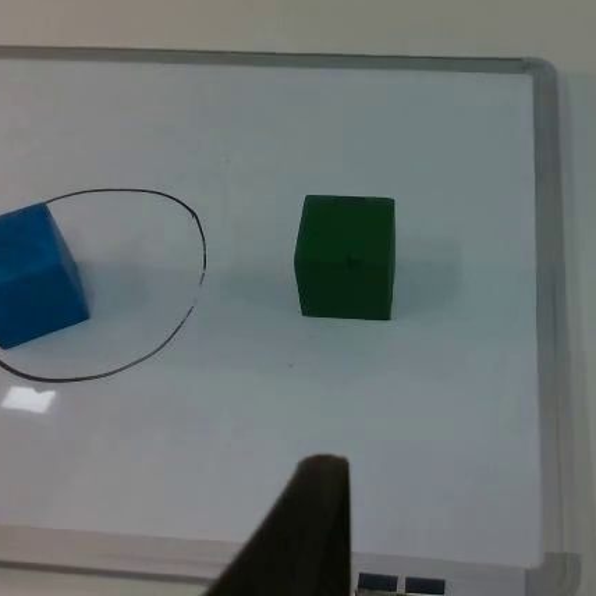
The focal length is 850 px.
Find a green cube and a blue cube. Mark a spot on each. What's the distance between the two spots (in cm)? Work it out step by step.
Green cube: pixel (347, 258), depth ≈ 42.5 cm
Blue cube: pixel (20, 275), depth ≈ 42.8 cm
Gap in the image plane ≈ 16.4 cm
Depth gap = 42.8 - 42.5 = 0.3 cm
Total distance = sqrt(gap in the image plane^2 + depth gap^2) = sqrt(16.4^2 + 0.3^2) = 16.4 cm
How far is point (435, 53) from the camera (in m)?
0.625
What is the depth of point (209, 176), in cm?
54.5
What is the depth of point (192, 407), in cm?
43.5
